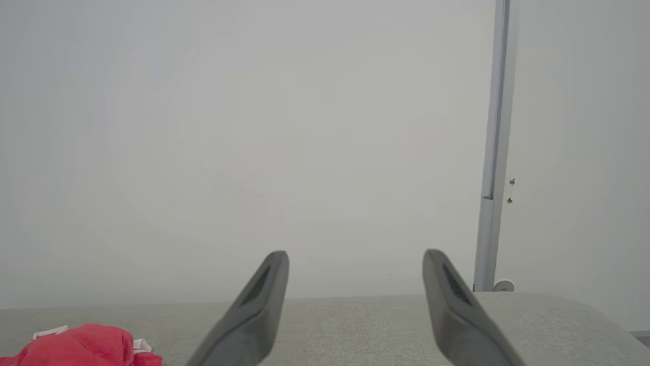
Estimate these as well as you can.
- The metal post @ [496, 130] is how far from the camera in metres?
- It's 0.613 meters away.
- What depth does the camera see the surface at [72, 53] at in metres?
- Approximately 0.573 meters.
- Camera-to-surface at [199, 192] range in metres?
- Around 0.619 meters.
- please estimate depth for the surface at [450, 224]
Measure in metres.
- 0.618 meters or so.
- I'd like the distance from the camera to the surface at [39, 229]. Measure in metres.
- Around 0.644 meters.
- depth of the surface at [3, 217]
Measure in metres.
- I'd say 0.641 meters.
